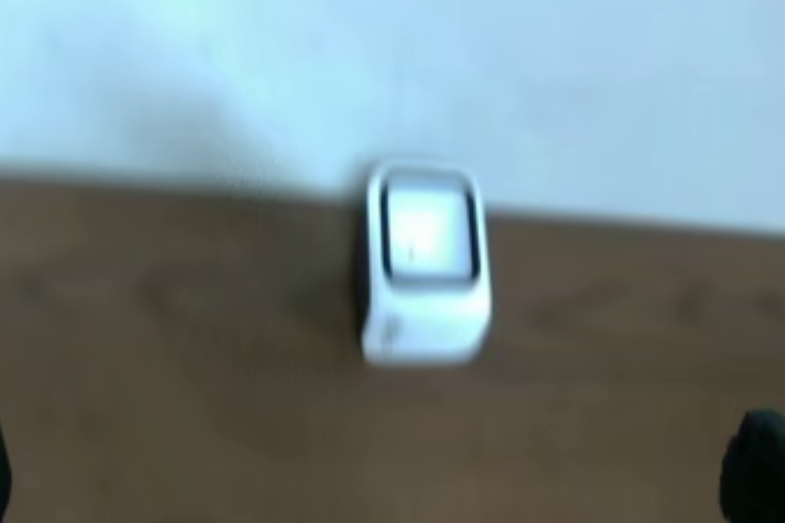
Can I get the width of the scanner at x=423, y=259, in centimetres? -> around 8.6 cm
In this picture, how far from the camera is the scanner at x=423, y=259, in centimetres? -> around 52.5 cm
